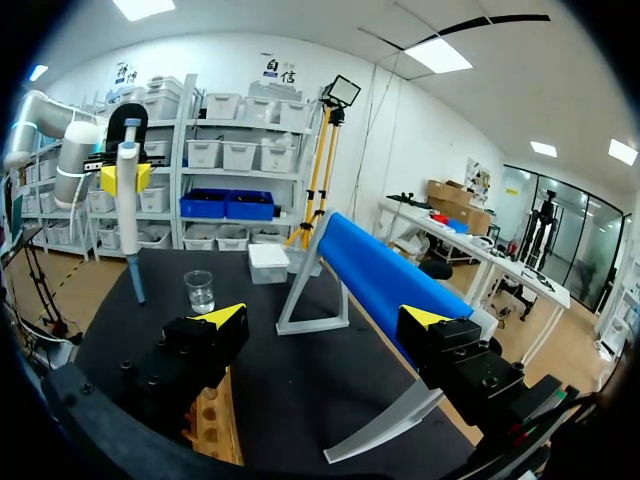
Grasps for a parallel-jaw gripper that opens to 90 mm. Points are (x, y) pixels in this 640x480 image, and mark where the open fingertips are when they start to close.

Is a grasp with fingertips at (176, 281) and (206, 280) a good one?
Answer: No

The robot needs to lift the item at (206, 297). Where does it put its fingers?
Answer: [[182, 291], [217, 286]]

